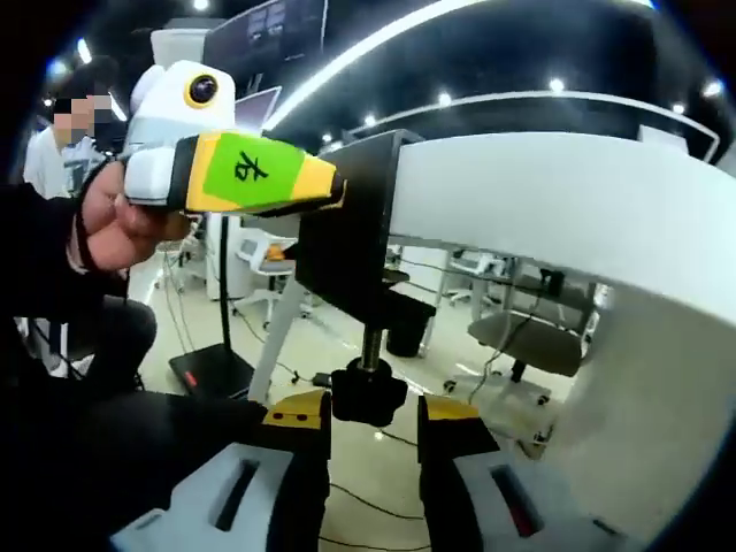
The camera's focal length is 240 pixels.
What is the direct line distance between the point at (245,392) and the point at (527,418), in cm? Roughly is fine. 123
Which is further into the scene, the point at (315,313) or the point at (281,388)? point at (315,313)
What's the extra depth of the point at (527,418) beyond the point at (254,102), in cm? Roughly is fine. 27
